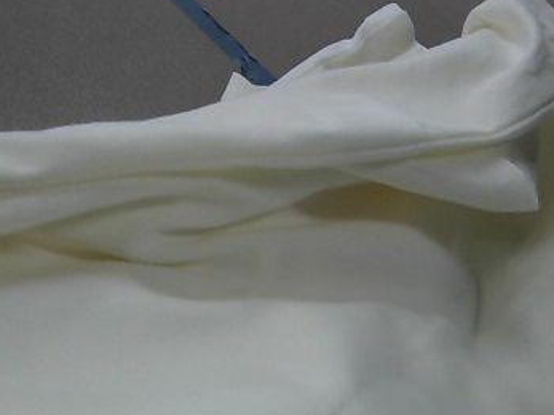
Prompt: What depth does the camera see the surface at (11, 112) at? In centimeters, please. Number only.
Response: 28.6

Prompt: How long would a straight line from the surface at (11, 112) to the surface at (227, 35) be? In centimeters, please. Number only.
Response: 10.2

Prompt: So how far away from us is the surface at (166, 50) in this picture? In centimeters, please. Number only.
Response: 32.5

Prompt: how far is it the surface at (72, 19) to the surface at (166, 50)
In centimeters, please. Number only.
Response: 4.0

